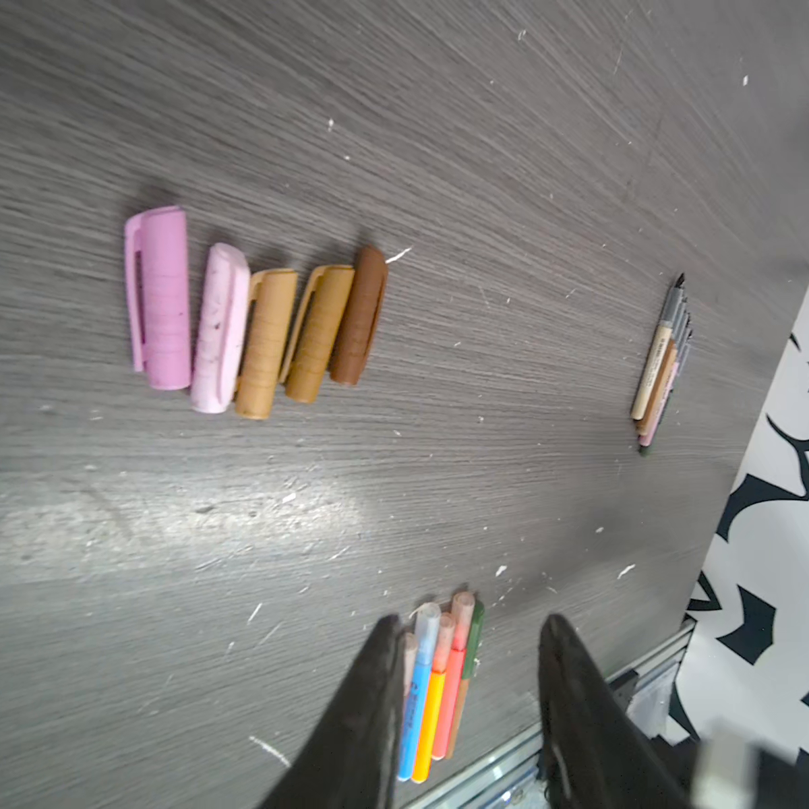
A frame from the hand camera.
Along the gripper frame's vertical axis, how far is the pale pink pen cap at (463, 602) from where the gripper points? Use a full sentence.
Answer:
The up/down move of the end effector in its own frame that lines it up with the pale pink pen cap at (463, 602) is 0.183 m down.
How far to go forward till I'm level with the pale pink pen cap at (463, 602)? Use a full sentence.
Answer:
The axial distance from the jaws to the pale pink pen cap at (463, 602) is 0.159 m.
